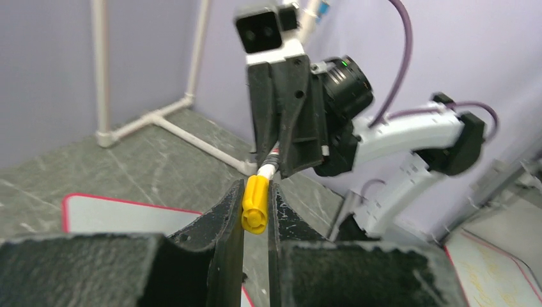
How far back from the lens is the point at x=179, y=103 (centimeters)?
101.1 centimeters
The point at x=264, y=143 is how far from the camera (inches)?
8.4 inches
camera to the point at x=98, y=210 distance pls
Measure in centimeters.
45.0 centimeters
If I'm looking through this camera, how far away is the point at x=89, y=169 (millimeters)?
684 millimeters
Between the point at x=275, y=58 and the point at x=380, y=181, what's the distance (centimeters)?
72.4 centimeters
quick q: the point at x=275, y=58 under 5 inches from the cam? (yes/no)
no
